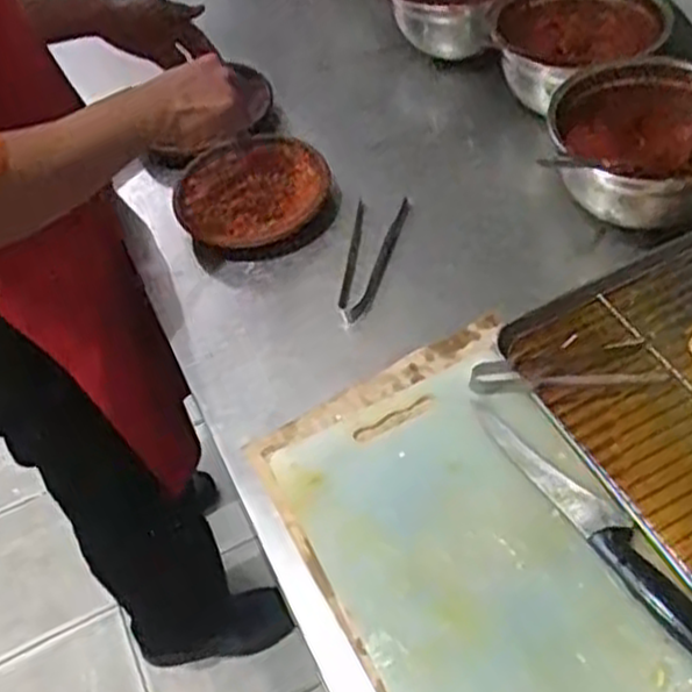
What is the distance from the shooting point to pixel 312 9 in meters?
1.230

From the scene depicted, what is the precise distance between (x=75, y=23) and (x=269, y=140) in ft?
1.075

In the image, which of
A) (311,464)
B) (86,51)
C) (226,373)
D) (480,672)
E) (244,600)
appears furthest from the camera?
(244,600)

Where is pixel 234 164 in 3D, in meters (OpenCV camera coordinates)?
(-0.127, -0.207, 0.985)

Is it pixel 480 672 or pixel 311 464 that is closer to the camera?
pixel 480 672

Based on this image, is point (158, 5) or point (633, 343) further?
point (158, 5)

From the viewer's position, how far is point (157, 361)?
1032mm

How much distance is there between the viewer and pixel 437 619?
65.8 centimetres

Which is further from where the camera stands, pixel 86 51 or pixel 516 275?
pixel 86 51

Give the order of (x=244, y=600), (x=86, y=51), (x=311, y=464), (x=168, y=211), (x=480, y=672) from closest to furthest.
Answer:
(x=480, y=672)
(x=311, y=464)
(x=168, y=211)
(x=86, y=51)
(x=244, y=600)

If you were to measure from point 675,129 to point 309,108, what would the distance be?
450 millimetres

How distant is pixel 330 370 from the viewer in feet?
2.685

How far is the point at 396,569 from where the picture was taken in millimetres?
681

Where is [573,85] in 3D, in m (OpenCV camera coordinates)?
(0.234, -0.267, 0.881)

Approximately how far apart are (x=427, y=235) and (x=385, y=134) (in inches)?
7.19

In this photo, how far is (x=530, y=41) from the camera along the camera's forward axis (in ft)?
3.102

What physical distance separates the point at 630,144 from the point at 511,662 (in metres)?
0.519

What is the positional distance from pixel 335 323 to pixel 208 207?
0.215m

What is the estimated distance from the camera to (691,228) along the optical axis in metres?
0.839

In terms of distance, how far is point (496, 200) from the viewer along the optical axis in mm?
965

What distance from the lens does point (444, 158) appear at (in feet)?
3.257

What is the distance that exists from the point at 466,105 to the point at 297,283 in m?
0.343

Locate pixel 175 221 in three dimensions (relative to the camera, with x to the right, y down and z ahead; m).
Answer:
(-0.189, -0.138, 0.957)
